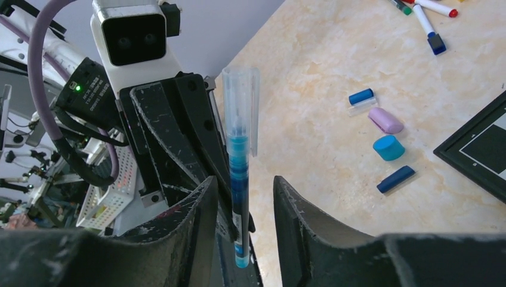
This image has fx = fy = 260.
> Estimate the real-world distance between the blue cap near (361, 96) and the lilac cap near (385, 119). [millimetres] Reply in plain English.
A straight line from the blue cap near (361, 96) to the lilac cap near (385, 119) would be 64 mm long.
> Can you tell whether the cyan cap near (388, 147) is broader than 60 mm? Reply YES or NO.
NO
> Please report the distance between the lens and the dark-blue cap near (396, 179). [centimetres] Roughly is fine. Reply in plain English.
The estimated depth of the dark-blue cap near (396, 179) from the camera is 28 cm.
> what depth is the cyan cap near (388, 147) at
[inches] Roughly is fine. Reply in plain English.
Looking through the camera, the cyan cap near (388, 147) is about 11 in away.
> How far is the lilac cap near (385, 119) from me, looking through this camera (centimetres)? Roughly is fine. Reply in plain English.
The lilac cap near (385, 119) sits 31 cm from the camera.
